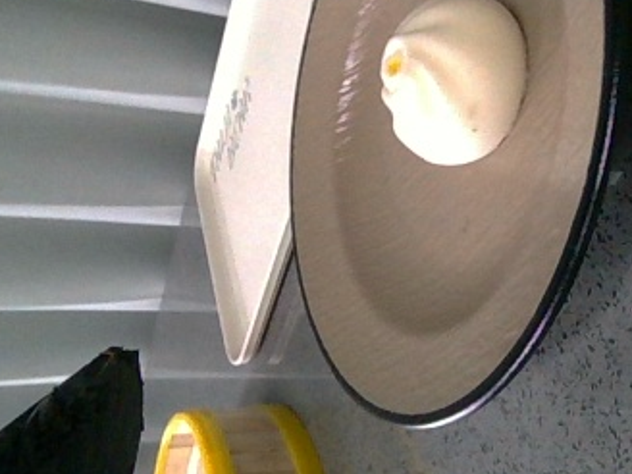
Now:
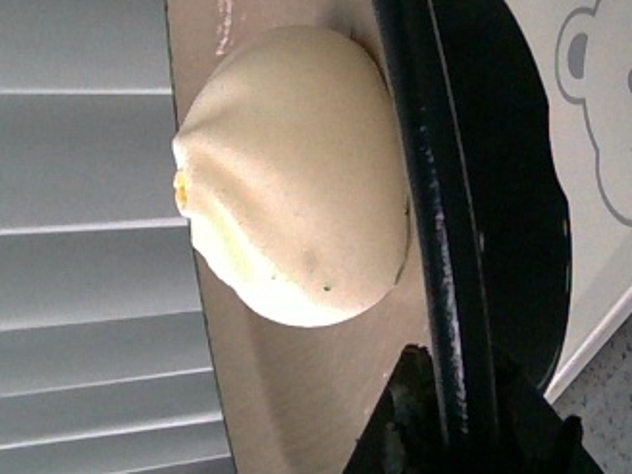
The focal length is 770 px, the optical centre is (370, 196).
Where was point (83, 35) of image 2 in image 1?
[4, 39]
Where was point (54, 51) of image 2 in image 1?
out of view
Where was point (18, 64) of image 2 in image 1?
out of view
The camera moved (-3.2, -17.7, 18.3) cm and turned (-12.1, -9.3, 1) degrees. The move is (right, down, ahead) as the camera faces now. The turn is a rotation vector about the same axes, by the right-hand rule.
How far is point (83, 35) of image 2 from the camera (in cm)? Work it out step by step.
In image 1: (4, 39)
Lens distortion: small
With the camera's turn undone = (4, 39) rotated by (12.1, 9.3, -1) degrees = (125, -119)
Shift in y = -119 - 35 = -154 px
Pixels from centre = -119 - 196 = -315 px
Depth = (focal length * move down - pixels from centre * move ahead) / shift = (770 * (-17.7) - (-315) * 18.3) / (-154) = (-13629 - (-5764.5)) / (-154) = -7864.5 / (-154) = 51.1 cm
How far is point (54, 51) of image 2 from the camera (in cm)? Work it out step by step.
In image 1: out of view, so can't triangulate
Estimated depth: about 50.5 cm
